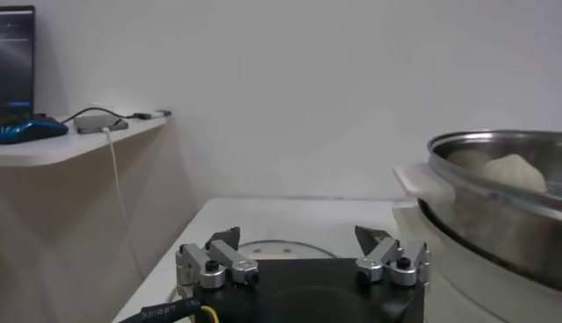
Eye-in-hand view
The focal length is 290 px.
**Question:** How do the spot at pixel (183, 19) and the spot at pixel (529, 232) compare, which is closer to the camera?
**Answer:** spot at pixel (529, 232)

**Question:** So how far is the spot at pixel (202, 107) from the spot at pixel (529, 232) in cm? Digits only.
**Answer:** 62.8

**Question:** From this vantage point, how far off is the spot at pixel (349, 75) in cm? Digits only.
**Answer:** 63.1

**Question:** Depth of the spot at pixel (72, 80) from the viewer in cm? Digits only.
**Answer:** 68.9

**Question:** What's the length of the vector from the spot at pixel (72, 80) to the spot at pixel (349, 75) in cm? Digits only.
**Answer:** 65.6

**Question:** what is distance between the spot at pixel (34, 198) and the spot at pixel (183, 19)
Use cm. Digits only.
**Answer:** 64.6

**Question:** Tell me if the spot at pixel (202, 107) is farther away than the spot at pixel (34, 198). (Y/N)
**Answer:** N

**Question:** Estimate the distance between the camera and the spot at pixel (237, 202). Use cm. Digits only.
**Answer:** 70.7

